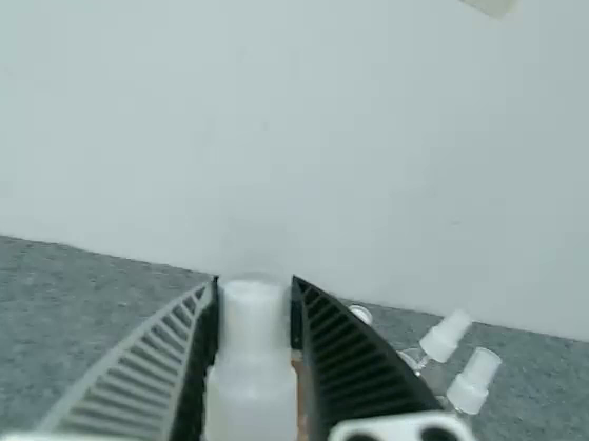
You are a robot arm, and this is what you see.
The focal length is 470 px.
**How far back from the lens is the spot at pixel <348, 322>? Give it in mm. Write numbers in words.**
one hundred six millimetres

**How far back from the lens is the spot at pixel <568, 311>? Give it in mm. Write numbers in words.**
six hundred sixty-three millimetres

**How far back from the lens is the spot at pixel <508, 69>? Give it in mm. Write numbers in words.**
four hundred seventy-six millimetres

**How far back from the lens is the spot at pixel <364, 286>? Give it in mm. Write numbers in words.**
six hundred forty-six millimetres

